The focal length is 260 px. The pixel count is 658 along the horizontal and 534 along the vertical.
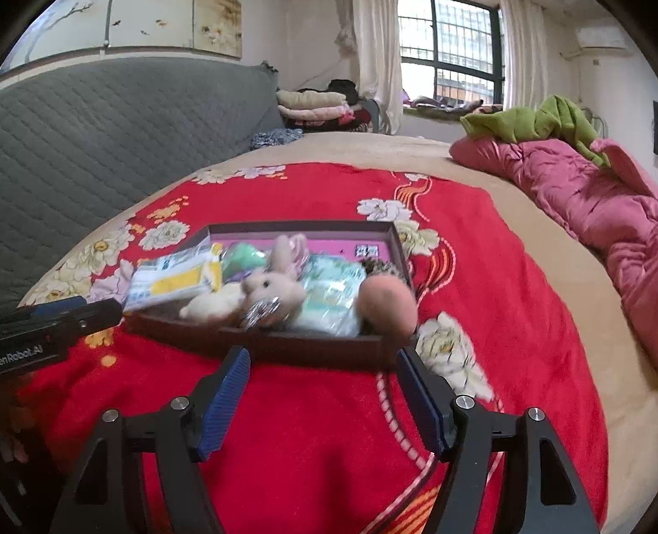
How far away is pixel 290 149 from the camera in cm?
111.1

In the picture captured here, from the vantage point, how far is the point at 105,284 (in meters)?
0.31

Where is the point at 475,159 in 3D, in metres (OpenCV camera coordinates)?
(0.578, -0.436, 0.857)

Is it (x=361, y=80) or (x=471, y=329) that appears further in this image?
(x=361, y=80)

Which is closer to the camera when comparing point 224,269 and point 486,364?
point 486,364

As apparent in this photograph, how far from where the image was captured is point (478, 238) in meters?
0.38

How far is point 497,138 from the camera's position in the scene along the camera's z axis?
2.522 feet

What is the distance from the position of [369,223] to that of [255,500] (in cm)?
35.6

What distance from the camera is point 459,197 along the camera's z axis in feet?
1.72

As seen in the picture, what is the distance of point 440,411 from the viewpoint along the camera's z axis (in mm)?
67

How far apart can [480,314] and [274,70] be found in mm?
2096

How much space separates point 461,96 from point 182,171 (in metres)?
3.57

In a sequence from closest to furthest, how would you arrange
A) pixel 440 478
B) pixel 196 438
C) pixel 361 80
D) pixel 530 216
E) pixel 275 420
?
pixel 196 438 < pixel 440 478 < pixel 275 420 < pixel 530 216 < pixel 361 80

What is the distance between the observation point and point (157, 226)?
1.487 ft

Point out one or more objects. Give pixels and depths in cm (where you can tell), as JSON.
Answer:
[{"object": "pale green packet", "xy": [331, 294], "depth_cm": 20.3}, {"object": "cream plush rabbit", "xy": [270, 283], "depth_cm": 19.4}, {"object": "yellow-and-white plastic packet", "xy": [173, 281], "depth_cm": 22.5}, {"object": "dark shallow box", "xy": [312, 349], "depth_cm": 19.1}, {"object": "pink quilt", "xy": [583, 190]}]

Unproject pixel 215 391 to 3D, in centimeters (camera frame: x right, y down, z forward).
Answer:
(-4.0, 4.3, 7.8)

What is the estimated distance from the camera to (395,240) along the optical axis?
34.3cm

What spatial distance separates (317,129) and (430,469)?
6.524ft
